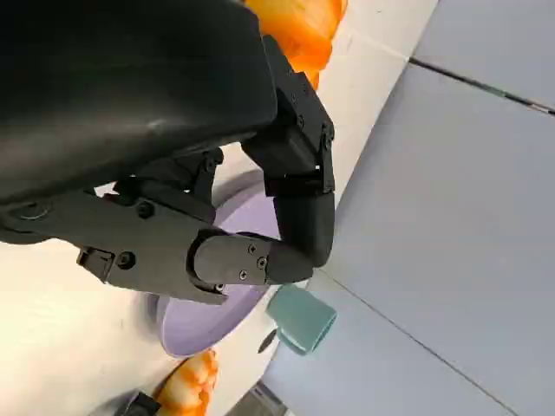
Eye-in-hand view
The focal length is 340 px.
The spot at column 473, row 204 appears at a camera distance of 47 cm.
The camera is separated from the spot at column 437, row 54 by 45 cm.
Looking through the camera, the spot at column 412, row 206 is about 52 cm away.
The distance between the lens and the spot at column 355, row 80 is 38 cm.
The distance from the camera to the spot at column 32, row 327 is 19 cm.
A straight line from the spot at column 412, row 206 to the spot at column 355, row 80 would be 23 cm long.
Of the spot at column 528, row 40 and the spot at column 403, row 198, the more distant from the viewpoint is the spot at column 403, row 198.
